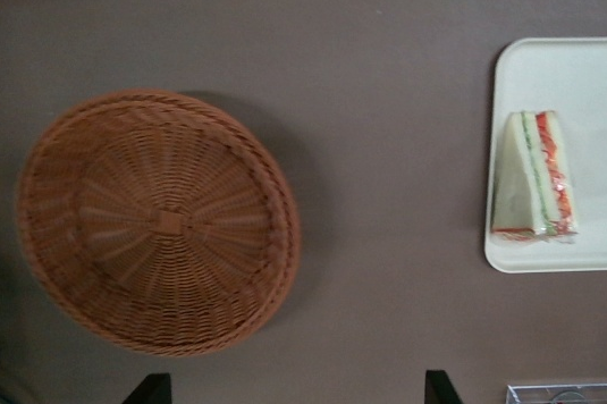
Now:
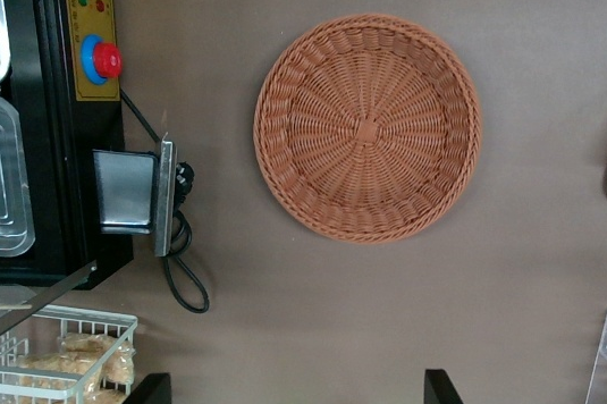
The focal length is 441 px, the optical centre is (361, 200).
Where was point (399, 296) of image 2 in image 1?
[257, 396]
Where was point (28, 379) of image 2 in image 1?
out of view
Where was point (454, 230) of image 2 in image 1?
[306, 319]
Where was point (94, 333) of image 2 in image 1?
out of view
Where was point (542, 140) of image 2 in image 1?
[395, 206]
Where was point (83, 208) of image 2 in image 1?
out of view
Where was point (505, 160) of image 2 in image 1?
[353, 234]
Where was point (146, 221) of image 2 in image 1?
out of view
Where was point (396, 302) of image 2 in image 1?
[255, 402]
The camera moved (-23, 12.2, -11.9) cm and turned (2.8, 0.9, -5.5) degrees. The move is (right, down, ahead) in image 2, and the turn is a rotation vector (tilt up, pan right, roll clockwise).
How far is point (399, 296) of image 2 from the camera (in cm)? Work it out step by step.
Match in image 1: (257, 396)
Lens distortion: small
Without the rotation = (257, 396) rotated by (-2.8, -0.9, 5.5) degrees = (227, 412)
Shift in x = 227 - 399 = -172 px
Pixels from centre = 227 - 361 = -134 px
Depth = (focal length × move right - pixels from centre × move ahead) / shift = (441 × (-23) - (-134) × (-11.9)) / (-172) = (-10143 - 1594.6) / (-172) = -11737.6 / (-172) = 68.2 cm
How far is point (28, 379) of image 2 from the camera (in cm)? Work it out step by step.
Match in image 1: out of view, so can't triangulate
Estimated depth ≈ 61.6 cm
